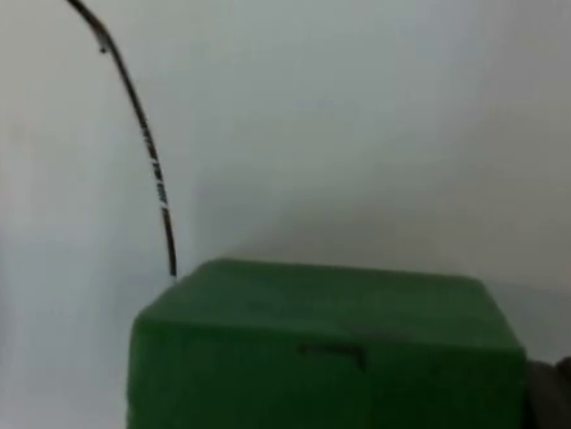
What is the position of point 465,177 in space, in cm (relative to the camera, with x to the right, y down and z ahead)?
(3.2, -0.7, 14.2)

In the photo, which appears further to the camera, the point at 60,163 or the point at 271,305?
the point at 60,163

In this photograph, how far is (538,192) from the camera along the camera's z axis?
140 millimetres

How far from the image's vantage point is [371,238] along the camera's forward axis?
0.145m

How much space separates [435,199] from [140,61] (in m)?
0.061

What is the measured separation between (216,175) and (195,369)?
0.053m

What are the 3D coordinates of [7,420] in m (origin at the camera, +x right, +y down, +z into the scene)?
(-0.057, 0.042, 0.159)

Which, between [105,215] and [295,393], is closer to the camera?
[295,393]

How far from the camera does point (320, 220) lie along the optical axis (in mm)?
146

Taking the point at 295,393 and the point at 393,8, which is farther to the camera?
the point at 393,8

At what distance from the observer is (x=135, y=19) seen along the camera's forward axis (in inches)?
5.80

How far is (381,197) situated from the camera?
14.4 cm

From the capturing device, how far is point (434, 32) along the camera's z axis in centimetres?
14.0

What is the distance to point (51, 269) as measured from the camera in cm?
15.5

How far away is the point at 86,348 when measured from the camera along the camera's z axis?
0.509ft

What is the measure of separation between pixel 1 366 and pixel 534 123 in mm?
113

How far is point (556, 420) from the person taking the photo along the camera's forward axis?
9.8 centimetres

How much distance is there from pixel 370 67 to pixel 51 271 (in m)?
0.074

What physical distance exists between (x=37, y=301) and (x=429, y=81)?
3.43 inches

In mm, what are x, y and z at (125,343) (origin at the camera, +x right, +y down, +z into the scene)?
(-32, 26, 154)

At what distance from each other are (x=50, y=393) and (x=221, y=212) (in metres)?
0.051
